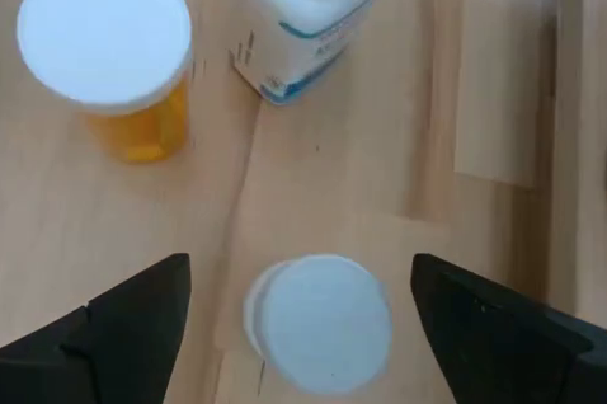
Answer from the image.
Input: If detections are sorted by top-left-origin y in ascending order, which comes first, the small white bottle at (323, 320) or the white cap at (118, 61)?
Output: the white cap
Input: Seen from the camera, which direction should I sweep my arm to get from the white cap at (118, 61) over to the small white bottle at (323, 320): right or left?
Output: right
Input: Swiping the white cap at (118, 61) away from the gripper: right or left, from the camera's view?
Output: left
